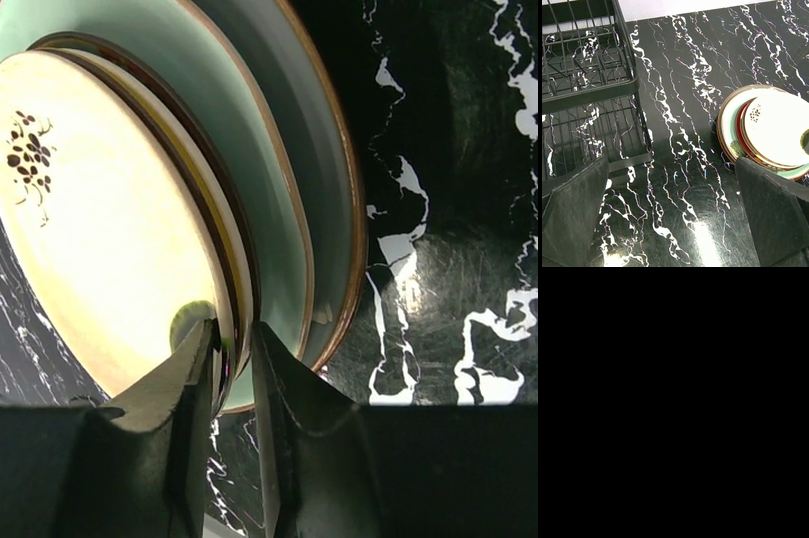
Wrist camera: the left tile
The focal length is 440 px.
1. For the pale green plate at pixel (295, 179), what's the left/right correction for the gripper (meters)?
0.019m to the right, more or less.
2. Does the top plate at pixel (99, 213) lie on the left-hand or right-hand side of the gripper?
Pretty sure it's left.
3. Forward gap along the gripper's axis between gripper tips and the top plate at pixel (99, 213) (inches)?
2.1in more.
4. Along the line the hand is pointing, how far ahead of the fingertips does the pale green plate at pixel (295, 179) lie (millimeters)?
Around 21mm to go.
